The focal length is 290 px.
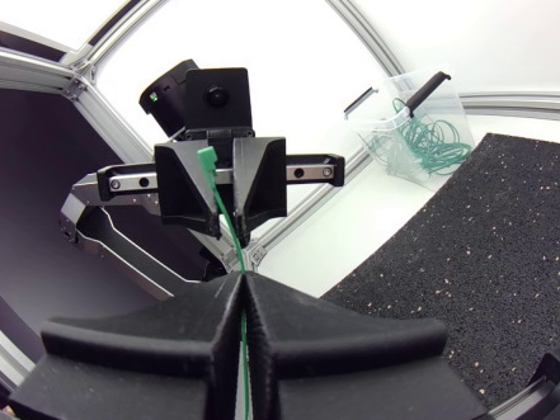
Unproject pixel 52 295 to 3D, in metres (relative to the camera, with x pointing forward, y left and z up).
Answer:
(1.037, 1.084, -0.431)

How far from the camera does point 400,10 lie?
0.550 meters

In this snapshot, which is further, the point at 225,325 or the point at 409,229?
the point at 409,229

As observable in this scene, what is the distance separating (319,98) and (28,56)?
30.28 inches

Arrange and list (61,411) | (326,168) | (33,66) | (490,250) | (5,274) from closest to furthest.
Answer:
(61,411)
(326,168)
(490,250)
(33,66)
(5,274)

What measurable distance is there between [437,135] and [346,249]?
0.951ft

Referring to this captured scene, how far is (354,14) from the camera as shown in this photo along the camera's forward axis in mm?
682

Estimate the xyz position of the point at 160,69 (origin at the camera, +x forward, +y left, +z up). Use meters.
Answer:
(0.694, 0.328, 0.399)

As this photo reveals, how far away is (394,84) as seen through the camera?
2.003 ft

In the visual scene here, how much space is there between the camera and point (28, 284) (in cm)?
94.0

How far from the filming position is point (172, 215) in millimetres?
163

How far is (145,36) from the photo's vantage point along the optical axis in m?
0.657

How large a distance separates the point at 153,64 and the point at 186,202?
0.730 meters

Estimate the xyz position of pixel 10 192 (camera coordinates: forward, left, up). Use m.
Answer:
(1.028, 1.408, 0.083)

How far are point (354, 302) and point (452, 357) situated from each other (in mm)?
196

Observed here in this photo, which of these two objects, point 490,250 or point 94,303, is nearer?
point 490,250

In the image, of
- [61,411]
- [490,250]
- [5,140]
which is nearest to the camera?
[61,411]

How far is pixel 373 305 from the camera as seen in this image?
38.9cm

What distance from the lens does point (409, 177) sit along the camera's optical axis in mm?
564

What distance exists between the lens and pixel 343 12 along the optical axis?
681mm

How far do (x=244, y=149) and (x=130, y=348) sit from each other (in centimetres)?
13.2

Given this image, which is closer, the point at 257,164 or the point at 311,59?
the point at 257,164

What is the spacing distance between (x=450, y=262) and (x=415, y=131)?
9.02 inches
